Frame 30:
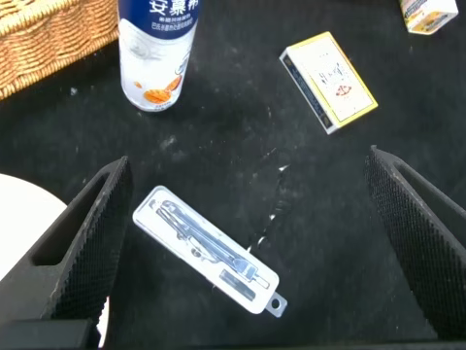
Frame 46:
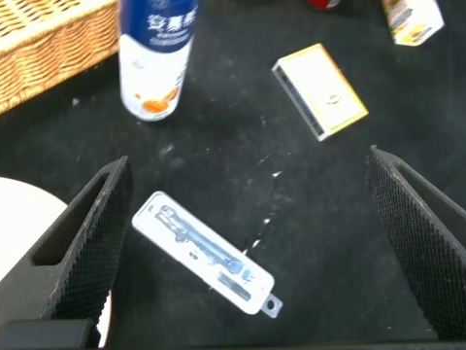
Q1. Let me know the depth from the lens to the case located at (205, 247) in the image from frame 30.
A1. ~0.245 m

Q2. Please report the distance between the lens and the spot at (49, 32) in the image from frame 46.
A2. ~0.217 m

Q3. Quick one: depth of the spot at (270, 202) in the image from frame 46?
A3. ~0.296 m

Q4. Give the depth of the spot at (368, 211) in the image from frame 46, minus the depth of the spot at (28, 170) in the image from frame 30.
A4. 0.095 m

